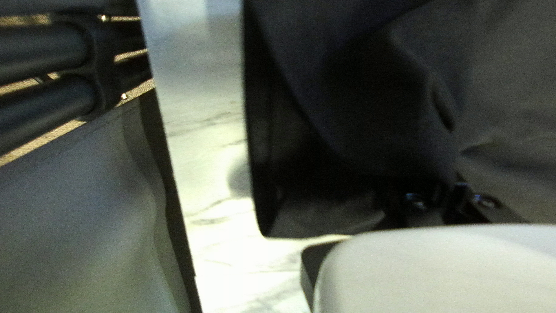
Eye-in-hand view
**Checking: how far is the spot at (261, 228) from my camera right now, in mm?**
213 mm.

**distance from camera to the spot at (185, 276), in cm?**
24.0 cm.

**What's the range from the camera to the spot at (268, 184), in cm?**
20.0 cm.

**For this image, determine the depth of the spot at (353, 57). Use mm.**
162 mm.

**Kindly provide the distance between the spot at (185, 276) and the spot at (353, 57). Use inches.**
7.7 in.

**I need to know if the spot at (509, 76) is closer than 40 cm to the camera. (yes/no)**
Yes.

